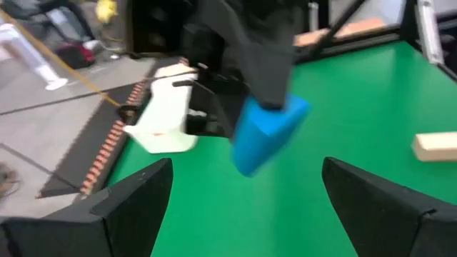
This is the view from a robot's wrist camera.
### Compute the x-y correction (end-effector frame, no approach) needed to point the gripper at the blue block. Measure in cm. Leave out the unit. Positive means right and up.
(+0.4, +2.5)

